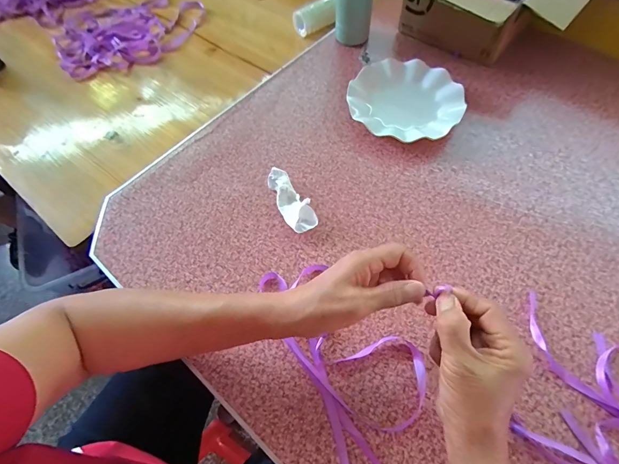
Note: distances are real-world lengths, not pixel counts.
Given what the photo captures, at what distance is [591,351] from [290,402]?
0.334m

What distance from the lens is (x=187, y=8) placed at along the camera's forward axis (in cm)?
69.9

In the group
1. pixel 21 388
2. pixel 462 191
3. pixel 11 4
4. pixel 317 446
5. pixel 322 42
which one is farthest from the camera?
pixel 11 4

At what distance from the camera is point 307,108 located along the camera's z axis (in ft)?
1.773

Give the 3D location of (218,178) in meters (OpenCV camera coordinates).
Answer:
(-0.137, -0.080, 0.476)

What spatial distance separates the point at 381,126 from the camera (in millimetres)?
494

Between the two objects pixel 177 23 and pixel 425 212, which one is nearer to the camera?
pixel 425 212

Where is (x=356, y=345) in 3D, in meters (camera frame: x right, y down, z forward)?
(0.053, 0.130, 0.356)

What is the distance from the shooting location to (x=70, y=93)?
0.680 meters

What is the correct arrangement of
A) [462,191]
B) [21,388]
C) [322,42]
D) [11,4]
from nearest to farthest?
1. [21,388]
2. [462,191]
3. [322,42]
4. [11,4]

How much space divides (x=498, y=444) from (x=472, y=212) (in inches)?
11.25

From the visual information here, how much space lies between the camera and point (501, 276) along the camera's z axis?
1.268 feet

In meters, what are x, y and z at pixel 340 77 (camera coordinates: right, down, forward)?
(0.056, -0.276, 0.572)

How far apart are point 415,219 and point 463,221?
0.210 ft

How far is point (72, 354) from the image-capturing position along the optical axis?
0.895 ft

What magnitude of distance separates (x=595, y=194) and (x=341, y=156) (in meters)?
0.356

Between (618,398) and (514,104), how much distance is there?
434mm

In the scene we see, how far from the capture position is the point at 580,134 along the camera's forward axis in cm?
48.5

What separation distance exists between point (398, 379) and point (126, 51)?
2.454ft

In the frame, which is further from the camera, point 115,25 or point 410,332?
point 115,25

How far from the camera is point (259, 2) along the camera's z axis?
733 millimetres

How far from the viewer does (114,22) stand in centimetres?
67.6

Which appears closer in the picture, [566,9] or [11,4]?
[566,9]
